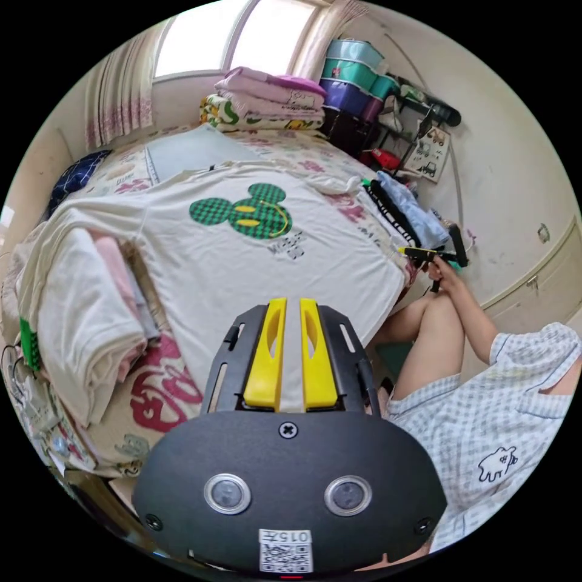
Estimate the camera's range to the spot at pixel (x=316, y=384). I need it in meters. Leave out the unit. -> 0.067
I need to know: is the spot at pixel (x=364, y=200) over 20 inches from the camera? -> Yes
